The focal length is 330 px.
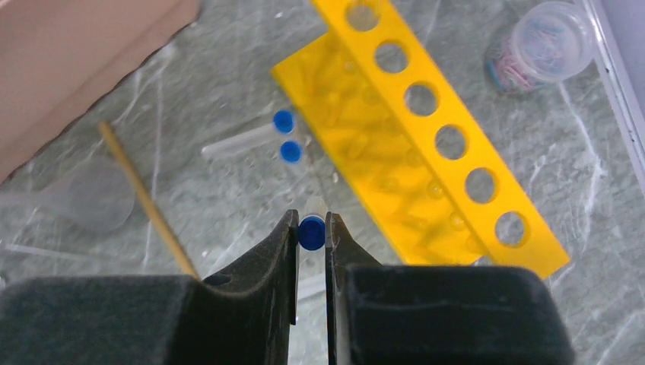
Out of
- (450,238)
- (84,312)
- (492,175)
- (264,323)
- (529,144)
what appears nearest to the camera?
(84,312)

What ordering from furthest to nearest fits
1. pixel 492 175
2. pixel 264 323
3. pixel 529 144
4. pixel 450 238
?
pixel 529 144 → pixel 450 238 → pixel 492 175 → pixel 264 323

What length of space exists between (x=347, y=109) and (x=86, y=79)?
0.204m

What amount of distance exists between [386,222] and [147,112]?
227 millimetres

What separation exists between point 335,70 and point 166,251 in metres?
0.209

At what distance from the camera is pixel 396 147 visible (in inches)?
10.88

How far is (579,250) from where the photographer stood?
0.289 m

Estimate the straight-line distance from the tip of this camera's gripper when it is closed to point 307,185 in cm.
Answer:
13.5

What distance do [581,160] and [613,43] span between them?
127 millimetres

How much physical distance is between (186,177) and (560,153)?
0.331m

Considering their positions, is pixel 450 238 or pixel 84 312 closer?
pixel 84 312

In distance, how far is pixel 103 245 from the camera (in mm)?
278

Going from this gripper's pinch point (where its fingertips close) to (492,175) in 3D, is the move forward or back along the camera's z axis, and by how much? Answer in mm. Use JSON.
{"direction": "forward", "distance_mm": 52}

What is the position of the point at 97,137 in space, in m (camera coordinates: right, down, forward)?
(-0.200, -0.038, 0.283)

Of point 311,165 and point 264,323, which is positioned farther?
point 311,165

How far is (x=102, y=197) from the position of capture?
280mm

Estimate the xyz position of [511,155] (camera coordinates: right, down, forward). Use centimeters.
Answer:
(16.3, -2.3, 29.2)

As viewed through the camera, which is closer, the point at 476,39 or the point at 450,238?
the point at 450,238

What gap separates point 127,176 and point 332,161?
17.7cm

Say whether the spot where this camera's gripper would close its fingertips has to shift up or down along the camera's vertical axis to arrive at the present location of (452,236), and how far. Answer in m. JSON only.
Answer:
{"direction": "down", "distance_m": 0.027}

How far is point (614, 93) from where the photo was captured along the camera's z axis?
12.18 inches

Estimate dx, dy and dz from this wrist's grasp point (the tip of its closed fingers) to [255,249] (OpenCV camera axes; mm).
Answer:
(-17, 2, -49)

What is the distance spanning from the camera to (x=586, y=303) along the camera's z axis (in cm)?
28.7

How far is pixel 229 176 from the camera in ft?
0.929

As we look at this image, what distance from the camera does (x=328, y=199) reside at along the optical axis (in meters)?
0.284

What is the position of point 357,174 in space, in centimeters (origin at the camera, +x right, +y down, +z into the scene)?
(2.4, -0.5, 27.4)

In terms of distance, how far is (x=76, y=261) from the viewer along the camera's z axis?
276 millimetres
